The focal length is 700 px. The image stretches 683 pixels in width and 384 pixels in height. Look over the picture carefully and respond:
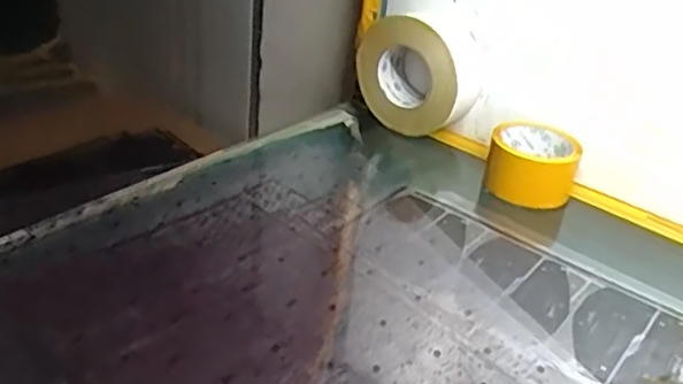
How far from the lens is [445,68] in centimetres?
78.0

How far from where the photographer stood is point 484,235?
2.215 ft

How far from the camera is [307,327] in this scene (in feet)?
1.769

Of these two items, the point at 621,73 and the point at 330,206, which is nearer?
the point at 330,206

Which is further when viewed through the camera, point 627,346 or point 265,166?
point 265,166

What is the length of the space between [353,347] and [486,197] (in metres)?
0.322

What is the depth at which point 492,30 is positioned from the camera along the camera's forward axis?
0.807 metres

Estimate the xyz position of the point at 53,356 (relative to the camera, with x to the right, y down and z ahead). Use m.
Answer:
(-0.199, 0.114, 0.484)

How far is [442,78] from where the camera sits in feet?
2.594

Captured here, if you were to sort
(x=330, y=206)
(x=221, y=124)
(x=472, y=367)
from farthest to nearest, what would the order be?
(x=221, y=124) → (x=330, y=206) → (x=472, y=367)

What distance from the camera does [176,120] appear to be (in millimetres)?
1480

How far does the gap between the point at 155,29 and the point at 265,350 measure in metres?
1.014

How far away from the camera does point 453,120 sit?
0.847 m

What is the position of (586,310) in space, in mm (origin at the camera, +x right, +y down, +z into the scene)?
(208, 101, 594)

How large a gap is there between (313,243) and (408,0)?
1.205 feet

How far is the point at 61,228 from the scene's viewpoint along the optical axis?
2.065 feet

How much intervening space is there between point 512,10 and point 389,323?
44.2 centimetres

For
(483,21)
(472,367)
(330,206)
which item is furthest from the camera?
(483,21)

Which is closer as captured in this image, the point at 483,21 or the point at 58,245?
the point at 58,245

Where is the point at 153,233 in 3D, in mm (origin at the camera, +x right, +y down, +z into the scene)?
(-170, 38, 633)

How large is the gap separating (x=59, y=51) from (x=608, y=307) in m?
1.377

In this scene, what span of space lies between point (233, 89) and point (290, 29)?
499 mm

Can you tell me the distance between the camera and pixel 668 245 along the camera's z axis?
2.504 feet
